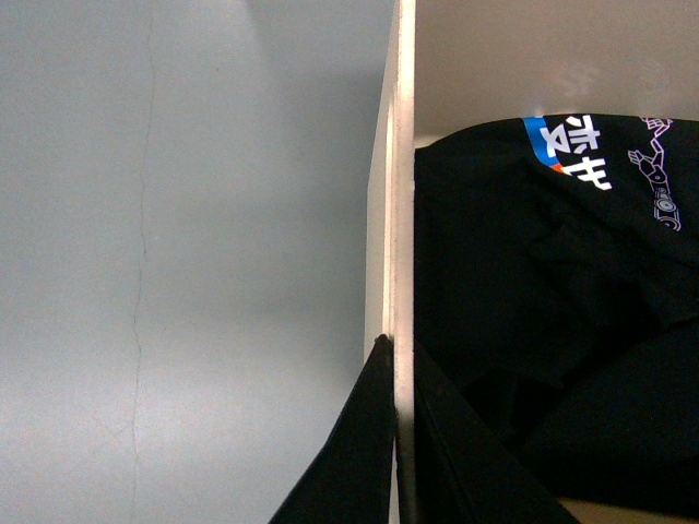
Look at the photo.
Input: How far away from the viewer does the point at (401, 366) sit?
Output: 83 millimeters
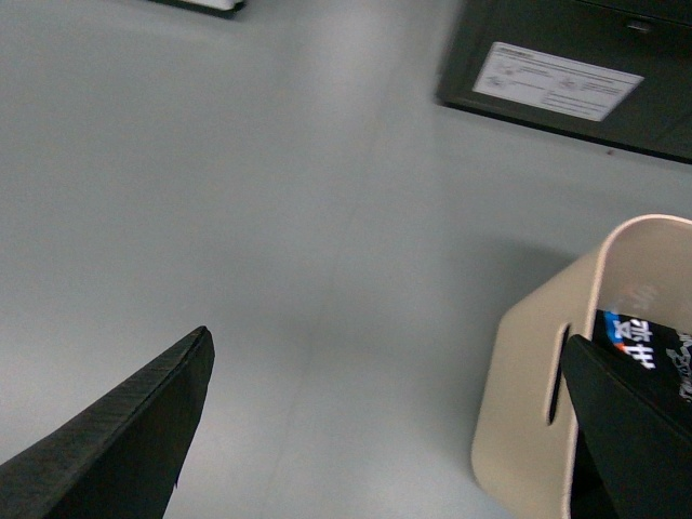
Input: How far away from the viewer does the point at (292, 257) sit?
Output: 538 millimeters
